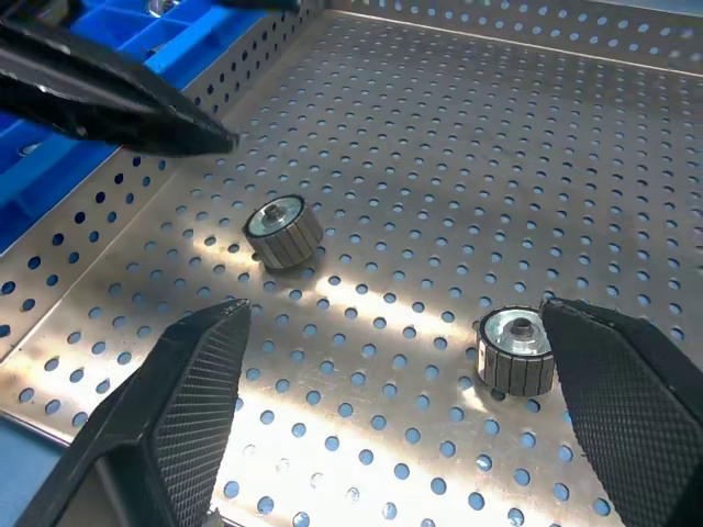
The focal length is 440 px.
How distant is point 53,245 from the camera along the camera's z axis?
21.9cm

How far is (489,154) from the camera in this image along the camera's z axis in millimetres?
308

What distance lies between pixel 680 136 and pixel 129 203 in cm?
39.2

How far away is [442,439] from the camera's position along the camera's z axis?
0.19 metres

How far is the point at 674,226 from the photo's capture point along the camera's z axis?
27.0 centimetres

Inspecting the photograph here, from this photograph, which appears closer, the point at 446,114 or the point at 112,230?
the point at 112,230

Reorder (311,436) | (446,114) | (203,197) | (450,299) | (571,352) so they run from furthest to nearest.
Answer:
(446,114)
(203,197)
(450,299)
(311,436)
(571,352)

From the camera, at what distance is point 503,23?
38.6 centimetres

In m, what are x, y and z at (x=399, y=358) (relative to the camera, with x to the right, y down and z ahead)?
(0.027, 0.047, 0.216)

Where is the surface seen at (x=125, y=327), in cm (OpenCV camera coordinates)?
(-11.4, 3.4, 22.4)

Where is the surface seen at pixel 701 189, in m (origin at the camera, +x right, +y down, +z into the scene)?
(0.240, -0.050, 0.288)

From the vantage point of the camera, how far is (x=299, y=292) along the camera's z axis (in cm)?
23.9

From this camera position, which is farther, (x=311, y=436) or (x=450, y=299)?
(x=450, y=299)

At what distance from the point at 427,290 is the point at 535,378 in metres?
0.07

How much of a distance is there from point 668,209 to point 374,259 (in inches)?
7.88

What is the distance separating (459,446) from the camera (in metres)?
0.19

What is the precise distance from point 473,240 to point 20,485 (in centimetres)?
25.1

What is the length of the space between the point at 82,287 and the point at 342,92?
0.24 m

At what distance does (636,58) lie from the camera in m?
0.37

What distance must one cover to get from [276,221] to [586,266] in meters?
0.18

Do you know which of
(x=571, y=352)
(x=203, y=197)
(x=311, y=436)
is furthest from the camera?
(x=203, y=197)

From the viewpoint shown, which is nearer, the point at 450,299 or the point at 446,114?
the point at 450,299

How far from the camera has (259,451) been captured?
0.618 feet
